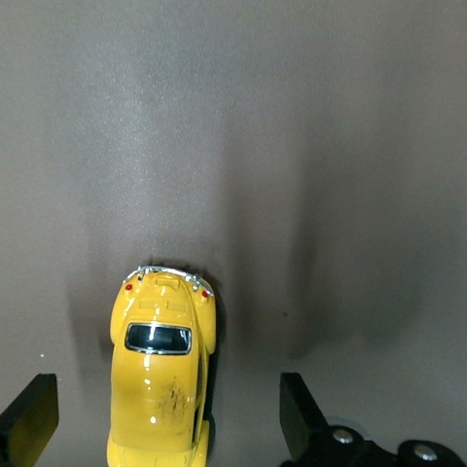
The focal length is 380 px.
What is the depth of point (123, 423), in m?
0.148
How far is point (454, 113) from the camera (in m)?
0.147
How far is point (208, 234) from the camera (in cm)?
16.5
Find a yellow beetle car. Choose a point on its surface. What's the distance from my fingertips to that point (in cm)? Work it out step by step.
Where the fingertips would meet: pixel (170, 380), depth ≈ 16.4 cm
Yellow beetle car: pixel (163, 316), depth ≈ 14.4 cm
Ahead = object depth - fingertip depth = 14.4 - 16.4 = -2.0 cm
Right of the fingertips ≈ -0.1 cm
Down from the fingertips ≈ -3.2 cm
Straight-line distance = √(ahead² + right² + down²) = √((-2.0)² + (-0.1)² + (-3.2)²) = 3.8 cm
